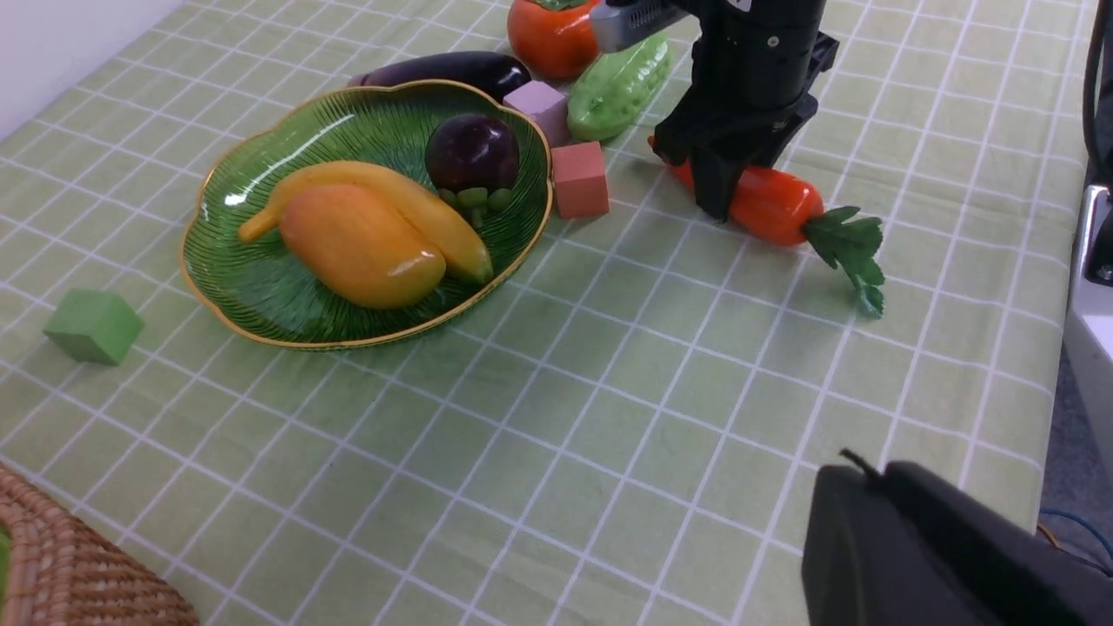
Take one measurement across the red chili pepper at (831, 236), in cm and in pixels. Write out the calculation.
Physical size ≈ 9.9 cm
Edge pixels: (741, 177), (881, 270)
Size in pixels = sqrt((881 - 741)^2 + (270 - 177)^2) = 168 px
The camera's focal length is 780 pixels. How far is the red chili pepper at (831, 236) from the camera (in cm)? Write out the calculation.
Depth = focal length * physical size / size in pixels = 780 * 9.9 / 168 = 46.0 cm
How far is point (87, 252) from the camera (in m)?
0.552
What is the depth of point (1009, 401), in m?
0.418
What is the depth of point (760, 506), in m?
0.405
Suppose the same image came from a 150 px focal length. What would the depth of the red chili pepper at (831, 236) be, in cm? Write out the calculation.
Depth = focal length * physical size / size in pixels = 150 * 9.9 / 168 = 8.8 cm
